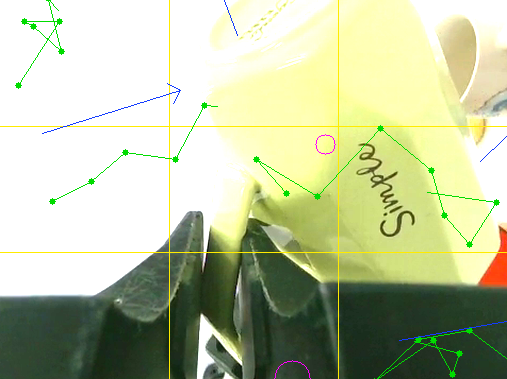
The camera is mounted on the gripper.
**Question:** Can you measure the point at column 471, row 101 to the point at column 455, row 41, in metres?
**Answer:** About 0.074 m.

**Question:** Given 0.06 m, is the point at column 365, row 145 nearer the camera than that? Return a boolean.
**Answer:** False

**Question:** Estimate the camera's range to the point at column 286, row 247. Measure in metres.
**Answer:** About 0.132 m.

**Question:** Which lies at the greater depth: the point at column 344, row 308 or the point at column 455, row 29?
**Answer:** The point at column 455, row 29.

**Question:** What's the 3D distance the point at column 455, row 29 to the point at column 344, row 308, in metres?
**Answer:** About 0.404 m.

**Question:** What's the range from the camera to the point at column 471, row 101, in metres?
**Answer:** About 0.344 m.

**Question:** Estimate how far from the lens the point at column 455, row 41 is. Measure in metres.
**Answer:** About 0.381 m.

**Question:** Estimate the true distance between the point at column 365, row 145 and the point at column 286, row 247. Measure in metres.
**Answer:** About 0.041 m.

